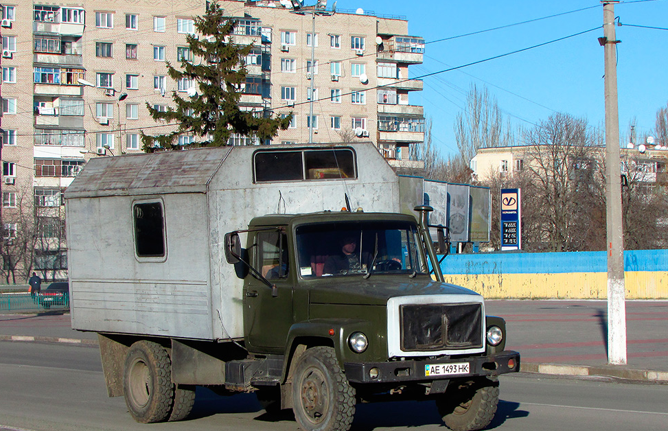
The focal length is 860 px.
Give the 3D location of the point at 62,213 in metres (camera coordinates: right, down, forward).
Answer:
(-25.20, -0.16, 79.82)

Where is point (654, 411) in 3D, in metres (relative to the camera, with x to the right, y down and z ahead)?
(4.14, 2.53, 11.10)

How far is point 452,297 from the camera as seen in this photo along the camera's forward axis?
8.46m

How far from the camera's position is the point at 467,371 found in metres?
8.43

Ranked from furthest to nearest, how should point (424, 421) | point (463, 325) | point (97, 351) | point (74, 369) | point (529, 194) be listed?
point (529, 194), point (97, 351), point (74, 369), point (424, 421), point (463, 325)

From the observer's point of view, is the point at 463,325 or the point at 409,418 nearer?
the point at 463,325

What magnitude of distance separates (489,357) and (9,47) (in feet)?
248

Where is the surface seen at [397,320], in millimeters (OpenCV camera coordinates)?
(608, 997, 8185)

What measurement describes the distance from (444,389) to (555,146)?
60750mm

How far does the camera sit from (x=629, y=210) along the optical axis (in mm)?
63312

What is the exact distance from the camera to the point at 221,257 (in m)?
9.75

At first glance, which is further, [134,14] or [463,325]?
[134,14]

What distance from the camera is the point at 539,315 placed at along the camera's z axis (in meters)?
32.9

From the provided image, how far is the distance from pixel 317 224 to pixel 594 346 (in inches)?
525

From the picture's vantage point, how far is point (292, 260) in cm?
925

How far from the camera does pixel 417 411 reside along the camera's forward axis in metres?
11.2

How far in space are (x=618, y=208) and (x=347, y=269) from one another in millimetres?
9110

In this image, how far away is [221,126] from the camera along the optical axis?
45.7 meters

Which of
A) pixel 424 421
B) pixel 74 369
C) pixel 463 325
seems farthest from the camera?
pixel 74 369

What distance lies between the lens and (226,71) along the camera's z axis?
46541 millimetres

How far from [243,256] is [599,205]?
59141 millimetres

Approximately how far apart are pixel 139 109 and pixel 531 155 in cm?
3524
